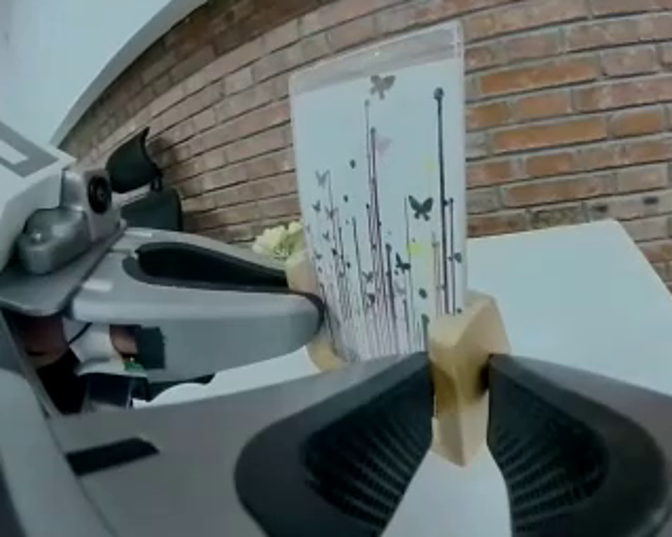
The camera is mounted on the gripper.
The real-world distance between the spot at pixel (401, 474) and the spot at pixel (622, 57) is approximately 670mm.
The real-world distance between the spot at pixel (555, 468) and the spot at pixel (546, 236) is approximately 491mm.
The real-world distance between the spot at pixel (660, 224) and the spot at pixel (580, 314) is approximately 423mm.
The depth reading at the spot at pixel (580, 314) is 279mm.
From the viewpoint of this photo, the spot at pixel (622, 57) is 320mm away.
